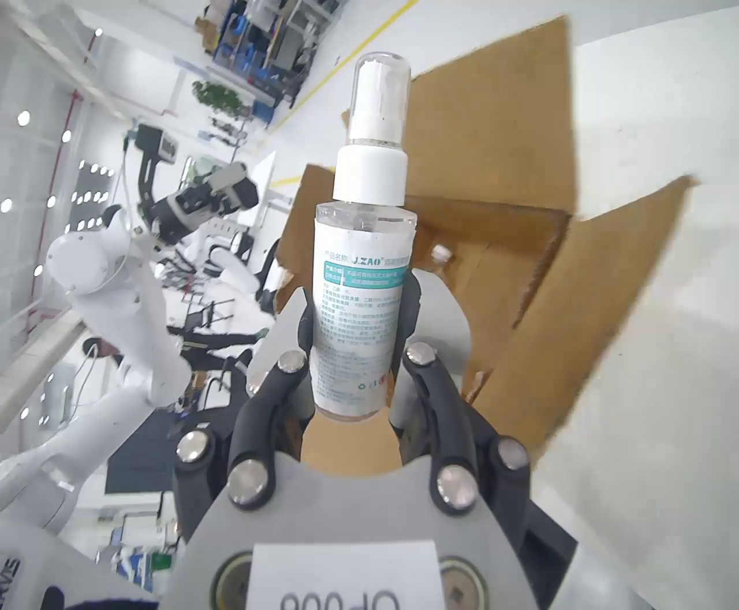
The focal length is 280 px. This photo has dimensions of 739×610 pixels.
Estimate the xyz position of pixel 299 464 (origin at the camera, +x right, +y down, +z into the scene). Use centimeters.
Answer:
(-1.3, 3.9, 6.3)

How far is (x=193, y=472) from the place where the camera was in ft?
0.206

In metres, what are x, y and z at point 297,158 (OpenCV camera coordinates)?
(-0.799, -1.845, 3.699)

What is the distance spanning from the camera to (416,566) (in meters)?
0.045

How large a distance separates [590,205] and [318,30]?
5.722 meters

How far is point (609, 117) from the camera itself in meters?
0.311

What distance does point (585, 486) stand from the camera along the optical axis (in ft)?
0.866

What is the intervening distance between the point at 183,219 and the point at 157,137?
4.42 inches

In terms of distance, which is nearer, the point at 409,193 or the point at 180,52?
the point at 409,193

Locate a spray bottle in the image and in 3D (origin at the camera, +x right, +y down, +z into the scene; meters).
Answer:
(359,288), at (0.001, -0.003, 0.107)

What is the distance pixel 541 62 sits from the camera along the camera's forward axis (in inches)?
5.81

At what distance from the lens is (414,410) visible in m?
0.082

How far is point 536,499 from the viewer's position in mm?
299

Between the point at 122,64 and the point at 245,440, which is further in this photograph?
the point at 122,64

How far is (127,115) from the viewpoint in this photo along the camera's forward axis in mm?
5636

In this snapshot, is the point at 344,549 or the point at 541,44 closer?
the point at 344,549

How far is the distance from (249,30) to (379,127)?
6.253m

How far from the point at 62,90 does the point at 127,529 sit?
842.5cm
